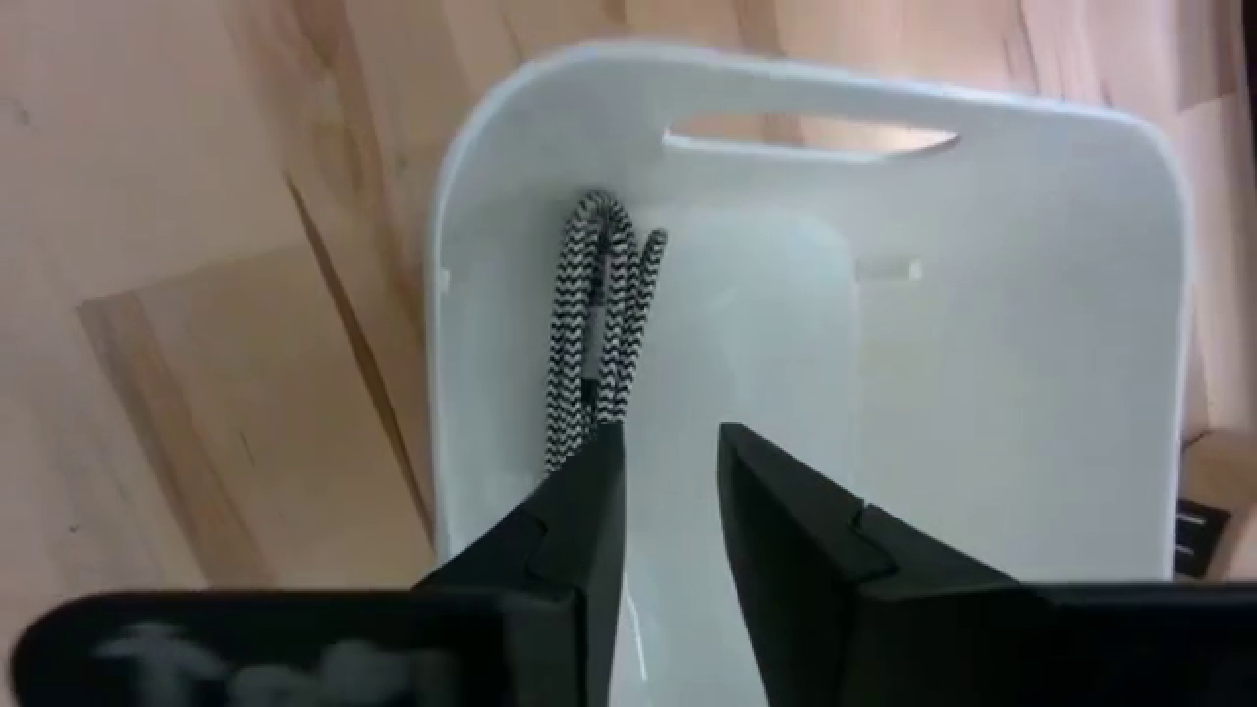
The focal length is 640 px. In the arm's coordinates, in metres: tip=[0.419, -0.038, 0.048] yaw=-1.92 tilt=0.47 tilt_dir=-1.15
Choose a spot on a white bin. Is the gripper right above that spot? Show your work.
White bin: pixel (967, 383)
Going straight down, the gripper lands at: (597, 417)
Gap right in the image ≈ 0.086 m
Gap up in the image ≈ 0.008 m
Image right, in the arm's axes = (cos(yaw), sin(yaw)) = (cos(-1.92), sin(-1.92)) = (-0.342, -0.940)
Image up, in the arm's axes = (-sin(yaw), cos(yaw)) = (0.940, -0.342)
Move = gap right × image right + gap up × image up = 0.086 × (-0.342, -0.940) + 0.008 × (0.940, -0.342) = (-0.022, -0.084) m
Goal = tip + move = (0.419, -0.038) + (-0.022, -0.084) = (0.397, -0.122) m
Length of the move = √((-0.022)² + (-0.084)²) = 0.087 m
Lined up (within 0.02 m)? 0.087 ≥ 0.02, so no
